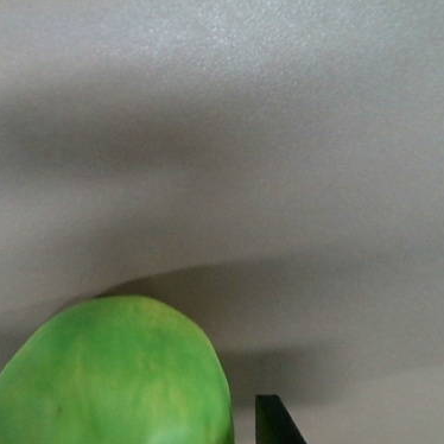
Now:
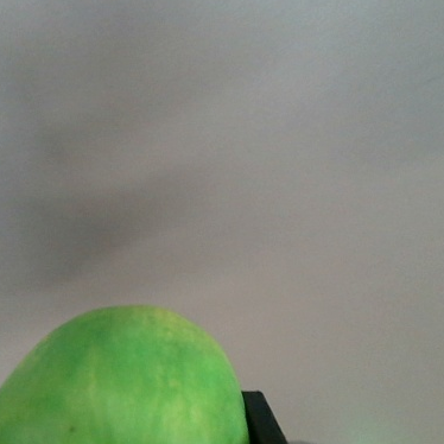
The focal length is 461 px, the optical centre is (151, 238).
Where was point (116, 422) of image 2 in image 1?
moved
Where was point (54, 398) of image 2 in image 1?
moved
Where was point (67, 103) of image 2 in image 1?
out of view
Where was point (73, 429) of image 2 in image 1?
moved
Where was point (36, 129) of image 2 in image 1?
out of view
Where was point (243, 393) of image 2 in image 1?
on the gripper
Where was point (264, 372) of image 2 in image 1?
out of view
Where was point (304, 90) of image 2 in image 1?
out of view
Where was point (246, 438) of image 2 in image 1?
on the gripper
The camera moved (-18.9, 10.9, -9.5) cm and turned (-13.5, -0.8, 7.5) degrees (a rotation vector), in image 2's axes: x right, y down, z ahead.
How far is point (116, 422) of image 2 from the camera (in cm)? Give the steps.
Match in image 1: it moved, so can't triangulate
Depth by eye ≈ 11.1 cm
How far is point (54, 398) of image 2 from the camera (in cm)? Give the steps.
Match in image 1: it moved, so can't triangulate
Depth by eye ≈ 11.6 cm
